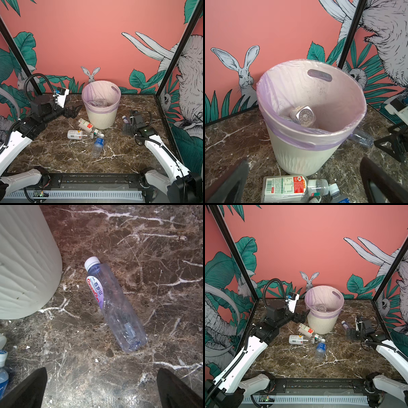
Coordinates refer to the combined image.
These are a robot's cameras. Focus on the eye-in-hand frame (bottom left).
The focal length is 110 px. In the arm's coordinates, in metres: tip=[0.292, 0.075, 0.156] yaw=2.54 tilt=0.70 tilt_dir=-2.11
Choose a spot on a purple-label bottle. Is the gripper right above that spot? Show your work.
Purple-label bottle: pixel (112, 303)
Where the gripper would land: (103, 352)
Error right in the picture ≈ 0.020 m
Error up in the picture ≈ 0.083 m
Picture right, in the arm's axes = (cos(yaw), sin(yaw)) = (cos(2.54), sin(2.54)) = (-0.824, 0.566)
Picture up, in the arm's axes = (-sin(yaw), cos(yaw)) = (-0.566, -0.824)
Move = error right × picture right + error up × picture up = 0.020 × (-0.824, 0.566) + 0.083 × (-0.566, -0.824) = (-0.063, -0.057) m
Goal = tip + move = (0.292, 0.075) + (-0.063, -0.057) = (0.229, 0.018) m
Length of the move = √((-0.063)² + (-0.057)²) = 0.085 m
Lined up (within 0.02 m)? 0.085 ≥ 0.02, so no
